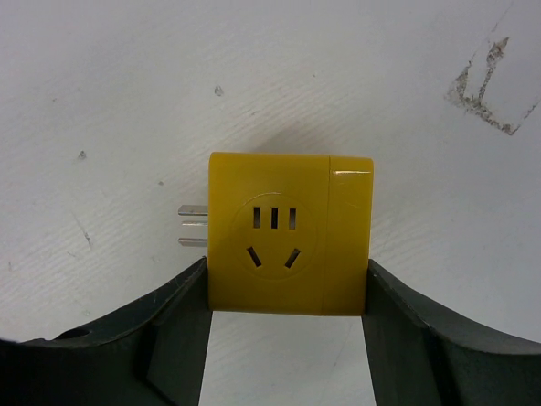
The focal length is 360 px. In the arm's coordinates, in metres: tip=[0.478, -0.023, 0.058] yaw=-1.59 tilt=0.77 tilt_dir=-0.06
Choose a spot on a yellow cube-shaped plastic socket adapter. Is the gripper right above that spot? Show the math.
Yellow cube-shaped plastic socket adapter: pixel (290, 215)
Going straight down, the gripper lands at: (287, 268)
Error right in the picture ≈ 0.000 m
Error up in the picture ≈ 0.024 m
Picture right, in the arm's axes = (cos(yaw), sin(yaw)) = (cos(-1.59), sin(-1.59)) = (-0.019, -1.000)
Picture up, in the arm's axes = (-sin(yaw), cos(yaw)) = (1.000, -0.019)
Move = error right × picture right + error up × picture up = 0.000 × (-0.019, -1.000) + 0.024 × (1.000, -0.019) = (0.024, 0.000) m
New position = tip + move = (0.478, -0.023) + (0.024, 0.000) = (0.502, -0.023) m
Distance to move = √(0.024² + 0.000²) = 0.024 m
Lined up (within 0.02 m)? 0.024 ≥ 0.02, so no
